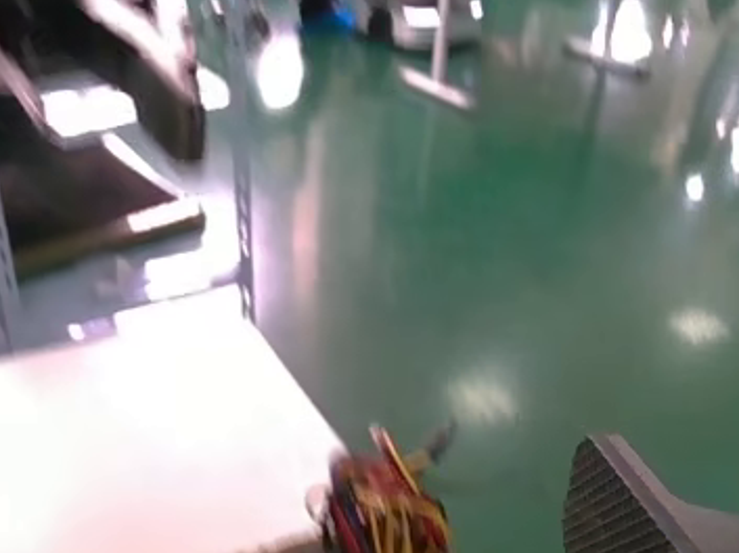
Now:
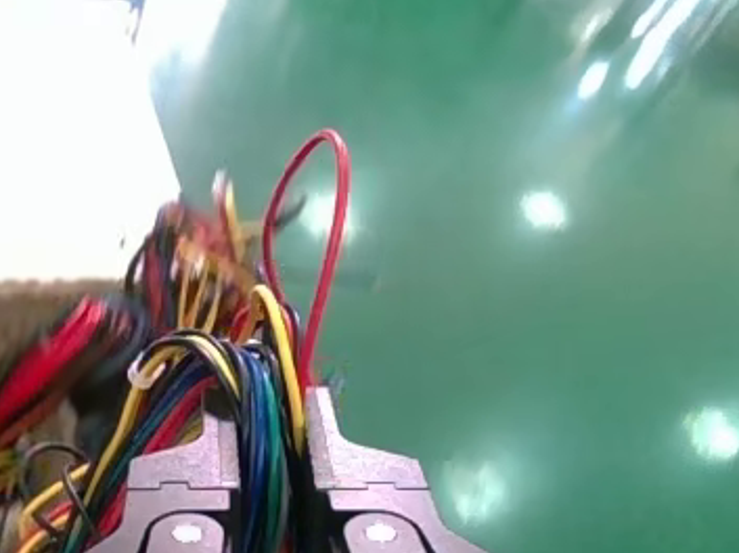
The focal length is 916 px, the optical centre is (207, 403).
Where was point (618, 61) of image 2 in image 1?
[713, 166]
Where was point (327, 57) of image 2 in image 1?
[429, 263]
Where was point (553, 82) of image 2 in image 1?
[655, 208]
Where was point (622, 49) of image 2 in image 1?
[712, 154]
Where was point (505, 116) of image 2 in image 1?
[619, 254]
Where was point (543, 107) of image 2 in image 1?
[654, 234]
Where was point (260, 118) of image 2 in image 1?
[386, 336]
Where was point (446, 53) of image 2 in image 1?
[539, 219]
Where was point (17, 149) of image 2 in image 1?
[185, 443]
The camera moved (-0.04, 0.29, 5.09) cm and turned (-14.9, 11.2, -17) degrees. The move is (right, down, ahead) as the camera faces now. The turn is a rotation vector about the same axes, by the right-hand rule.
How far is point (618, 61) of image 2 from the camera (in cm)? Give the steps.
Match in image 1: (713, 166)
Lens distortion: small
Without the rotation = (713, 166) rotated by (14.9, -11.2, 17) degrees = (611, 65)
Parallax in x = 611 - 618 = -7 px, too small to triangulate
Depth by eye ~ 302.4 cm
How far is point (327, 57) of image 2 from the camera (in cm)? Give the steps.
Match in image 1: (429, 263)
Lens distortion: small
Without the rotation = (429, 263) rotated by (14.9, -11.2, 17) degrees = (324, 65)
Parallax in y = 65 - 57 = 8 px, too small to triangulate
Depth by eye ~ 244.2 cm
